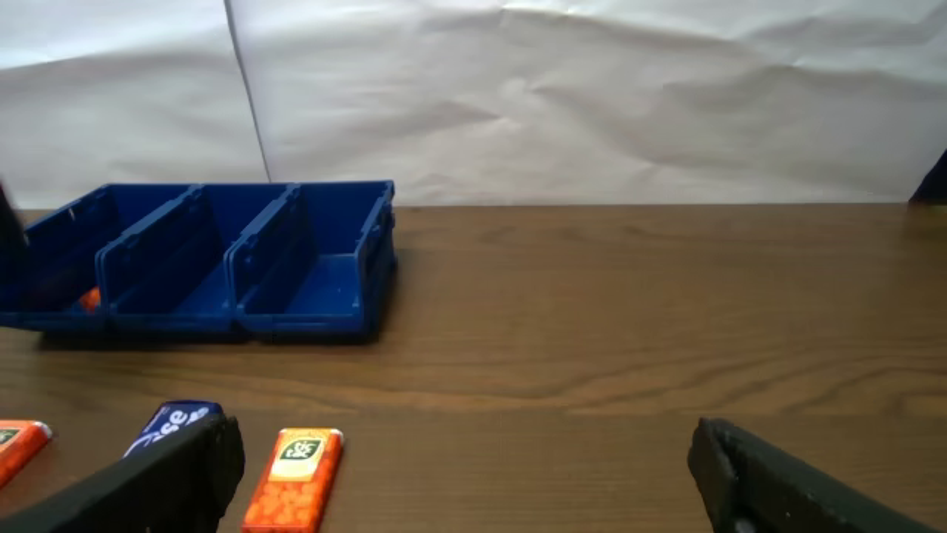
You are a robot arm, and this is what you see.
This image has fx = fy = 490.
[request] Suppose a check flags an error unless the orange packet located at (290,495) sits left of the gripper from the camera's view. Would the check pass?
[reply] Yes
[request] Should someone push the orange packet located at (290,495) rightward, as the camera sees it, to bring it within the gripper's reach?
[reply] Yes
